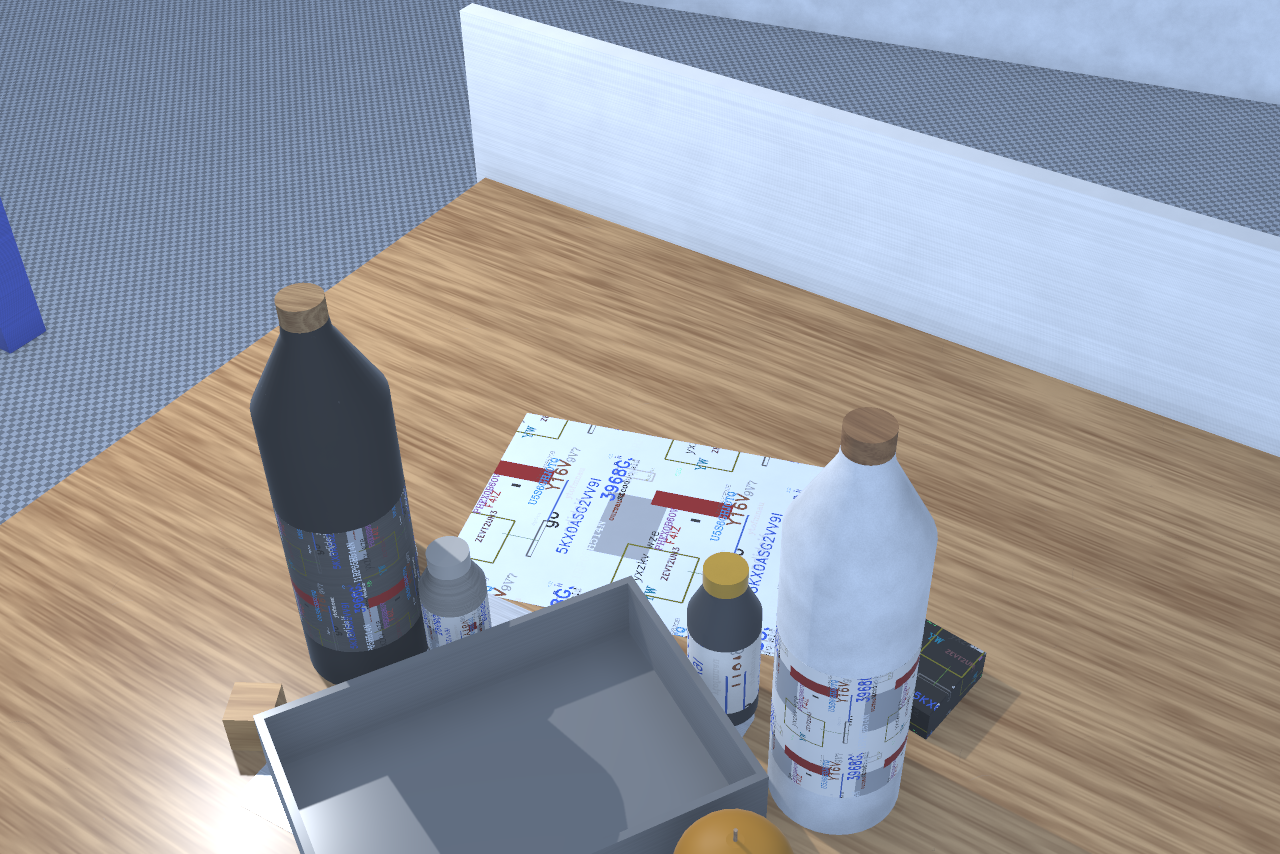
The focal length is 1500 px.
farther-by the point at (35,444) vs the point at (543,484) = 99.3 cm
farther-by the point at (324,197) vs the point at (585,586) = 159.1 cm
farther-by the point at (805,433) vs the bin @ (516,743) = 24.6 cm
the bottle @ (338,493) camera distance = 95.0 cm
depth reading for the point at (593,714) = 104.6 cm
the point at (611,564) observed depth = 116.1 cm
